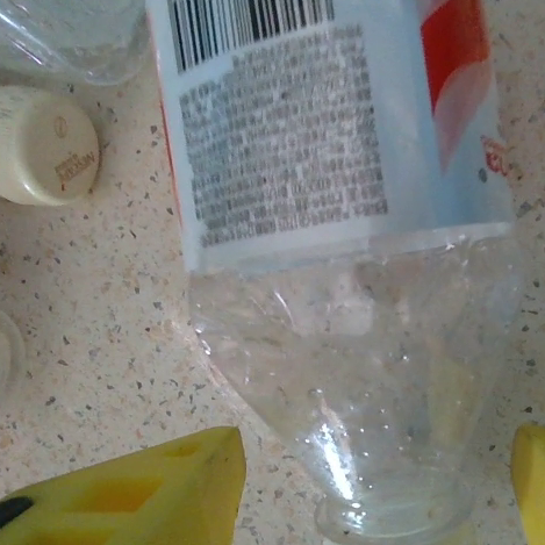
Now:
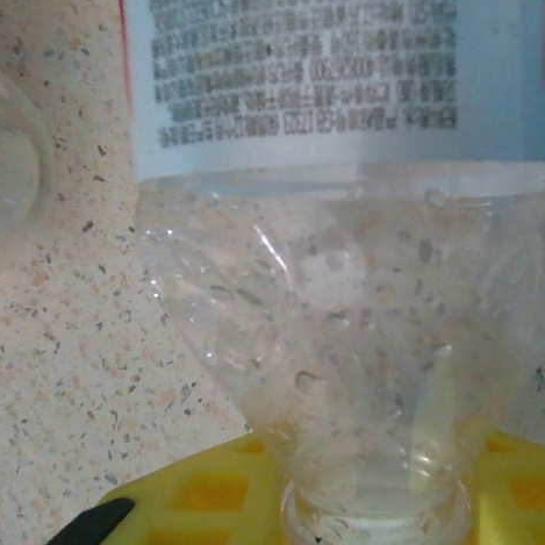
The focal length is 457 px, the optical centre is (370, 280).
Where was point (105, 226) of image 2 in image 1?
[65, 402]
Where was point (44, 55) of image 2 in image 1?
[24, 259]
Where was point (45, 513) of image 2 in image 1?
out of view
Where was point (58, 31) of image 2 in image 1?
[36, 243]
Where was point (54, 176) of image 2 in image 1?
[24, 357]
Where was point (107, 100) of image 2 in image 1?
[73, 301]
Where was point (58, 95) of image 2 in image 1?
[33, 292]
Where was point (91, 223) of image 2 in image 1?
[53, 399]
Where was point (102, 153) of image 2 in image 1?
[66, 343]
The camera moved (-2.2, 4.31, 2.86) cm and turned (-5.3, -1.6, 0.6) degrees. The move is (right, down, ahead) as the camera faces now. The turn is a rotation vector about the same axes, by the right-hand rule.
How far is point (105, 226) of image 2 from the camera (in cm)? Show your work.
Match in image 1: (65, 402)
Lens distortion: small
With the camera's turn undone = (65, 402) rotated by (5.3, 1.6, -0.6) degrees = (90, 359)
Shift in y = 359 - 226 = 133 px
Pixels from centre = 359 - 280 = 79 px
Depth = (focal length * move down - pixels from centre * move ahead) / shift = (457 * 4.31 - 79 * 2.86) / 133 = (1969.67 - 225.94) / 133 = 1743.73 / 133 = 13.1 cm
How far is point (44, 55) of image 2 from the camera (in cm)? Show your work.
Match in image 1: (24, 259)
Lens distortion: small
With the camera's turn undone = (24, 259) rotated by (5.3, 1.6, -0.6) degrees = (41, 221)
Shift in y = 221 - 55 = 166 px
Pixels from centre = 221 - 280 = -59 px
Depth = (focal length * move down - pixels from centre * move ahead) / shift = (457 * 4.31 - (-59) * 2.86) / 166 = (1969.67 - (-168.74)) / 166 = 2138.41 / 166 = 12.9 cm
